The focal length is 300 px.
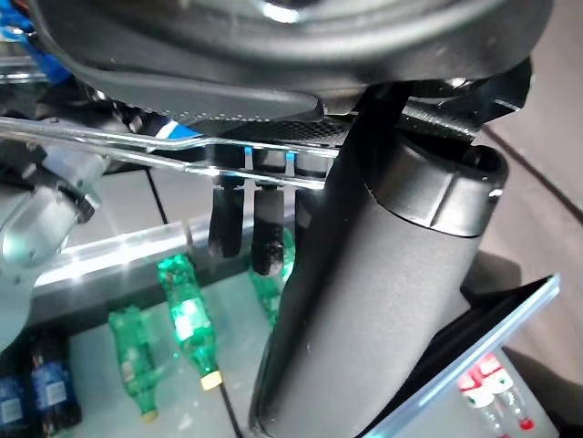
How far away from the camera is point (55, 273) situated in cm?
44.5

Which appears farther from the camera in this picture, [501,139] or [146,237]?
[501,139]

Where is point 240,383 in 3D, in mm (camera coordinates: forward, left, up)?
(675, 135, -382)

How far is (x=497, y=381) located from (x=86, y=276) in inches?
34.25

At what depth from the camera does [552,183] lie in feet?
2.885

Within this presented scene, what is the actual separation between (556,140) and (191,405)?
3.795 ft

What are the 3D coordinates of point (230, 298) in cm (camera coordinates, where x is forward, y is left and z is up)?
(77.0, 17.7, -21.6)

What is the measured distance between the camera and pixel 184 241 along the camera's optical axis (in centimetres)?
54.2

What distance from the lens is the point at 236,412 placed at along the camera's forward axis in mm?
642

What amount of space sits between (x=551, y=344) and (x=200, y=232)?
1.217 metres

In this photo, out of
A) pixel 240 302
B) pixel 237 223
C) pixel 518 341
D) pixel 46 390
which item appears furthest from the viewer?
pixel 518 341

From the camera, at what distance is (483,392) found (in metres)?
0.669

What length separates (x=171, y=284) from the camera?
1.726 ft

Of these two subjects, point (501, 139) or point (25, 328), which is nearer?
point (25, 328)

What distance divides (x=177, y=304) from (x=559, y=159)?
1.062 metres

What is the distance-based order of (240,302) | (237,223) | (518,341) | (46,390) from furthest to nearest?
(518,341), (240,302), (46,390), (237,223)

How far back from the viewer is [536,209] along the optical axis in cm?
93.2

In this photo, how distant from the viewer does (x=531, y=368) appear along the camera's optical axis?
3.552 ft

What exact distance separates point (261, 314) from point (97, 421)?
1.256 feet

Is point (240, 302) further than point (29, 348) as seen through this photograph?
Yes

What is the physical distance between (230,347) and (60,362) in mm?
325

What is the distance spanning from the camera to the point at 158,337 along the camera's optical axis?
2.208 ft

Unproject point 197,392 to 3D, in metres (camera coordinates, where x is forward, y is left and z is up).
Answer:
(0.640, 0.220, -0.382)
